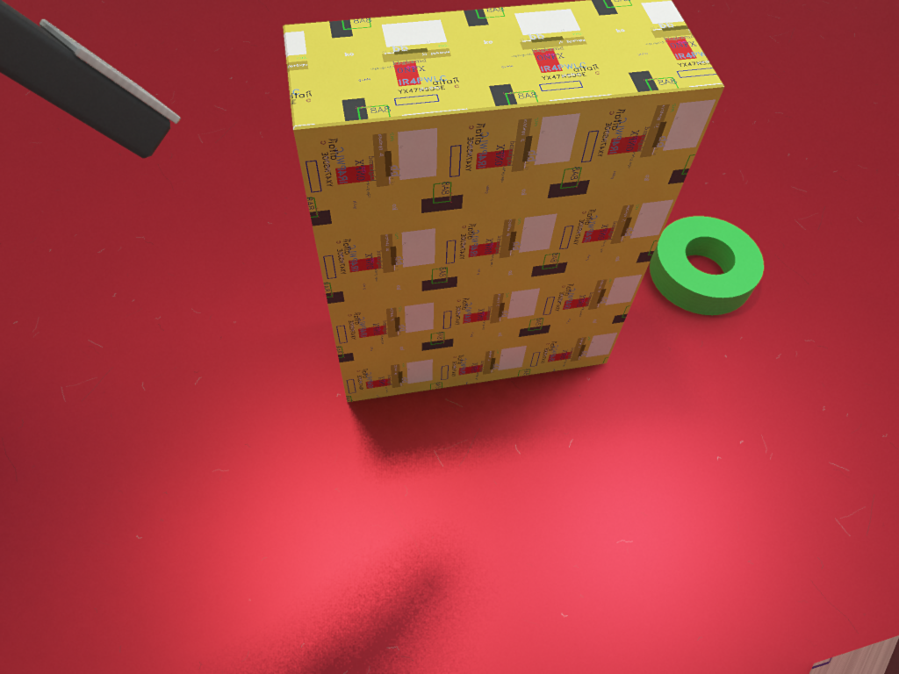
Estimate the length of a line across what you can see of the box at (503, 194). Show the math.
Physical size ≈ 15.6 cm
Opposite edges: (310, 214), (685, 176)
Size in the image = √((685 - 310)² + (214 - 176)²) = 377 px
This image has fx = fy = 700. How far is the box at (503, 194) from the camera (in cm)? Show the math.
Depth = focal length × physical size / size in the image = 700 × 15.6 / 377 = 29.0 cm
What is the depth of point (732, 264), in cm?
45.3
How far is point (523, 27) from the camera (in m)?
0.273
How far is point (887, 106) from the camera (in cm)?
56.7
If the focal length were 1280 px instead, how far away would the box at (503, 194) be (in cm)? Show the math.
Depth = focal length × physical size / size in the image = 1280 × 15.6 / 377 = 53.0 cm
